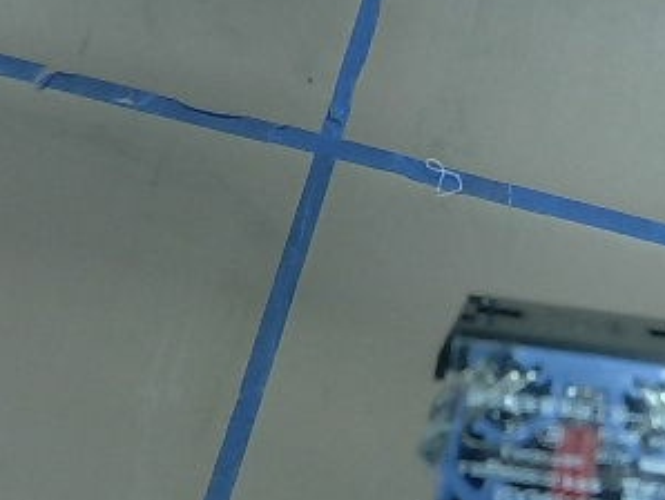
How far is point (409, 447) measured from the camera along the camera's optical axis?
42.4 cm

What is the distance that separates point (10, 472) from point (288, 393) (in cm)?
11.5

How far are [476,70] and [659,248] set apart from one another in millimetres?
117

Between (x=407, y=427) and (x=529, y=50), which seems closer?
(x=407, y=427)

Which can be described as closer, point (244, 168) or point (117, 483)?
point (117, 483)

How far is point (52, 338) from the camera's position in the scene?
0.446 m

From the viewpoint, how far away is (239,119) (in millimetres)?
475

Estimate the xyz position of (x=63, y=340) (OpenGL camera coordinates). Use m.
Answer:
(-0.112, -0.038, -0.446)

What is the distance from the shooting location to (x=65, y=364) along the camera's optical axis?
1.450 ft

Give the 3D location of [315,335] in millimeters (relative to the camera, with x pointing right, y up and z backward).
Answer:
(-7, -37, -441)

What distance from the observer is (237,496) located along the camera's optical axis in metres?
0.421

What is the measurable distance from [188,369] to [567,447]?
318mm

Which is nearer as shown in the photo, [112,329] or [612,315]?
[612,315]

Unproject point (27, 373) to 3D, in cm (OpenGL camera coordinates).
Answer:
(-12.6, -5.2, -44.2)

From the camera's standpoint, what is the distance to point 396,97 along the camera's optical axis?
1.557 feet

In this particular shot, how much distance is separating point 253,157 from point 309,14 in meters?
0.076

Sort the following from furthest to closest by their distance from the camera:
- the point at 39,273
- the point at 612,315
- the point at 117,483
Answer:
1. the point at 39,273
2. the point at 117,483
3. the point at 612,315

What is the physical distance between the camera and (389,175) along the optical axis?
46.3 cm

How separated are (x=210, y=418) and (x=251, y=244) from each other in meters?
0.077

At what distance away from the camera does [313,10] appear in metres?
0.491

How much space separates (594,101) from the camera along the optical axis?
470mm

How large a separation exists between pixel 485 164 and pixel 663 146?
82mm

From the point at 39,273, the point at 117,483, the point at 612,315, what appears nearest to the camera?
the point at 612,315
